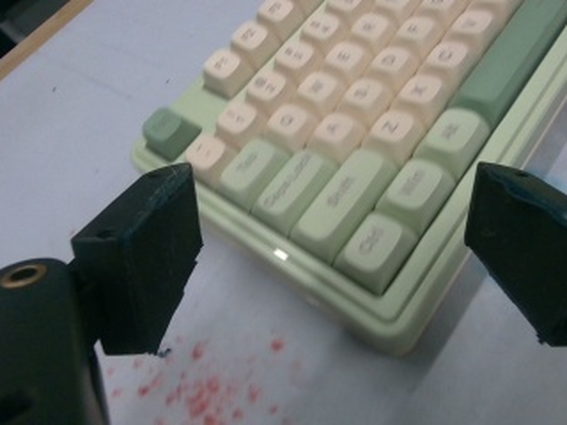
Is point (372,170) nearer than 0.07 m to the camera or not?
No.

The keyboard at (399,114) is how far from the camera, in metres?
0.133

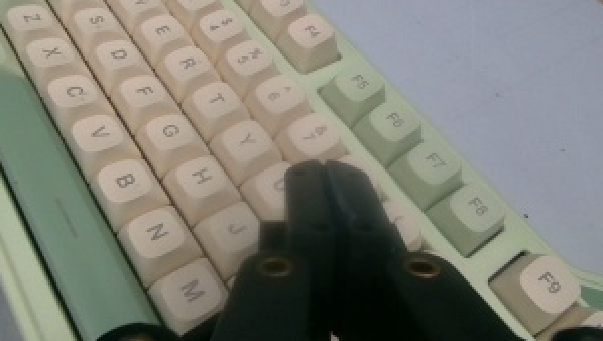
Is the darker green space bar at (49,216) nearer than 0.08 m to the camera or not?
No.

Point (168,61) is how far from the camera, in metres?
0.151

